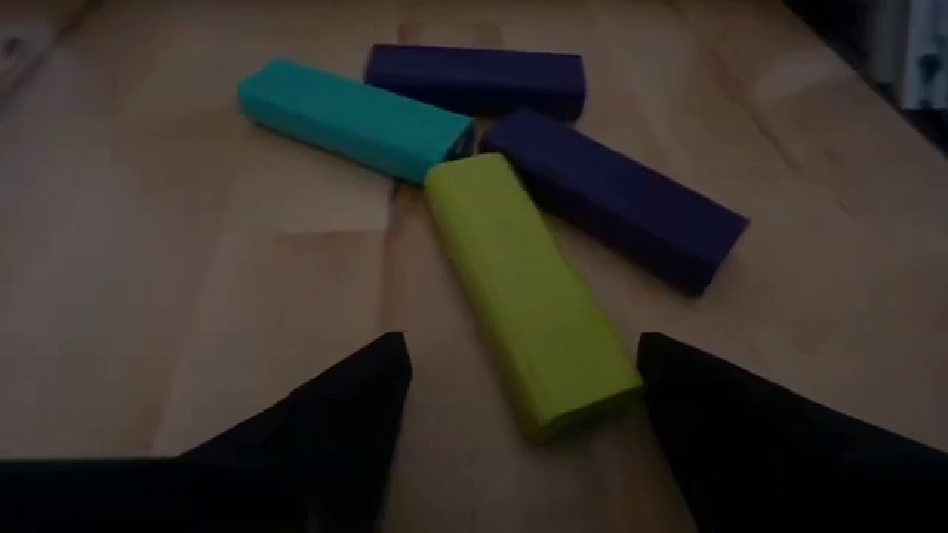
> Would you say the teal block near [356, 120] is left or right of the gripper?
left
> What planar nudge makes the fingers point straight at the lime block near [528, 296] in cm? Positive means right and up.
0.1, 1.4
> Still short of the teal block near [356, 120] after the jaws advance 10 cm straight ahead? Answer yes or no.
No
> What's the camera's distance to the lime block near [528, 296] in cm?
10.4
